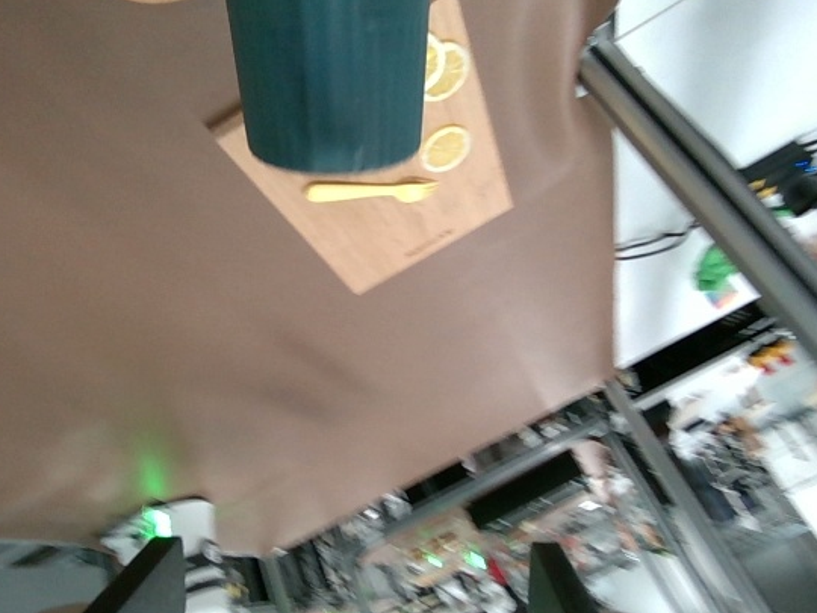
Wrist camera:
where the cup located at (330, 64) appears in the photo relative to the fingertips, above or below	above
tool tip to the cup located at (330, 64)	0.165m
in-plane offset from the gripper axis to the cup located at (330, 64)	left: 0.012m, up: 0.157m
